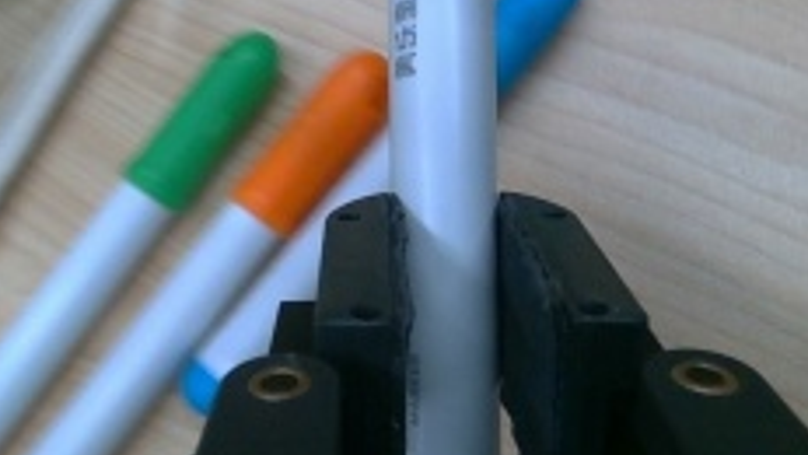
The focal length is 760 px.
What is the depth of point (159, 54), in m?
0.20
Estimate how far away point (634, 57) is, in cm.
18.1
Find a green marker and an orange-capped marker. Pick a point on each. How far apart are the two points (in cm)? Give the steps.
Green marker: pixel (173, 166), depth ≈ 17.6 cm
Orange-capped marker: pixel (337, 124), depth ≈ 17.7 cm
Offset across the image ≈ 3.9 cm
Depth offset = 17.7 - 17.6 = 0.1 cm
Distance = √(offset across the image² + depth offset²) = √(3.9² + 0.1²) = 3.9 cm
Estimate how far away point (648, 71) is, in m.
0.18
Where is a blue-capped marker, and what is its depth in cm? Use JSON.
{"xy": [533, 5], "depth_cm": 17.4}
